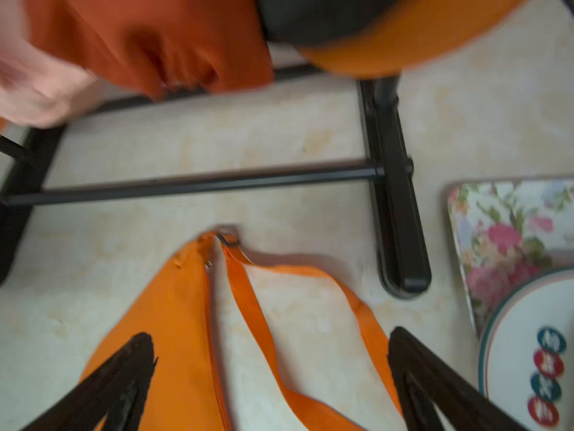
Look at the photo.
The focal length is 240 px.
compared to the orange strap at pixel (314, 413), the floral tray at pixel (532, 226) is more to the right in this shot.
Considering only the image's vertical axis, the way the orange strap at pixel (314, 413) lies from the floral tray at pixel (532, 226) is down.
